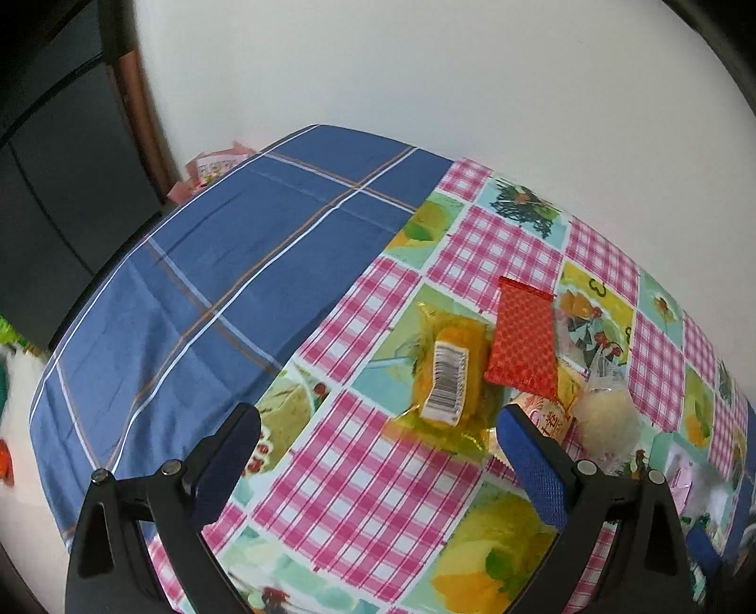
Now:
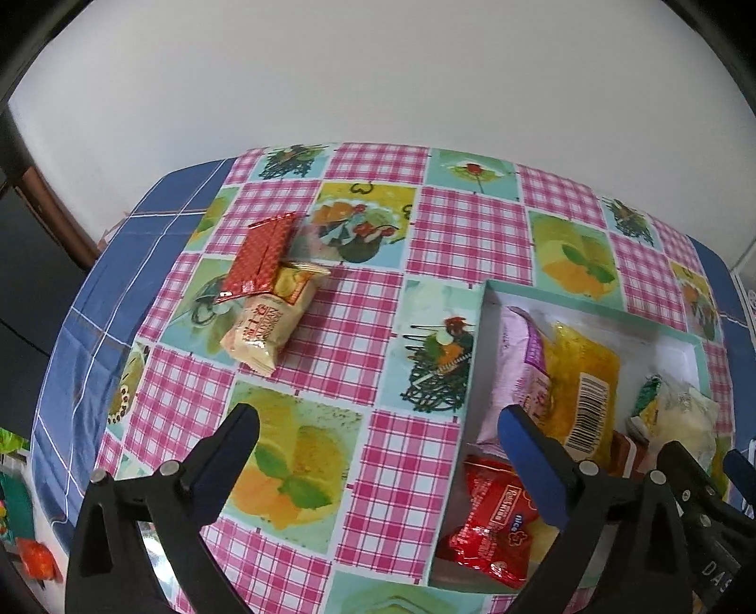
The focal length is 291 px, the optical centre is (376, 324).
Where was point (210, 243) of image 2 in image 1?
[434, 267]
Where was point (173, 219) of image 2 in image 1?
[349, 192]
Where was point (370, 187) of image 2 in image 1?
[603, 290]
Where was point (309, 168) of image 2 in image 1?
[549, 231]
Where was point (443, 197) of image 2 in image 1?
[647, 328]
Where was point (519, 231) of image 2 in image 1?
[680, 381]
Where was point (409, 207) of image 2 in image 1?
[629, 329]
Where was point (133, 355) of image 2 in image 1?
[287, 385]
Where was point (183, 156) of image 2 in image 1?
[358, 115]
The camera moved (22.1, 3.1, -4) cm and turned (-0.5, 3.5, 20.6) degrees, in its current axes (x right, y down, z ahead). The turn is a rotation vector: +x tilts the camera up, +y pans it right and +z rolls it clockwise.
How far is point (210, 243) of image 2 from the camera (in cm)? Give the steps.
Same point in image 1: (434, 267)
Lens distortion: too large to triangulate
Estimated depth ~ 30.8 cm
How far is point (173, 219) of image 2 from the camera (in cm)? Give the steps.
Same point in image 1: (349, 192)
Lens distortion: too large to triangulate
Estimated depth ~ 35.9 cm
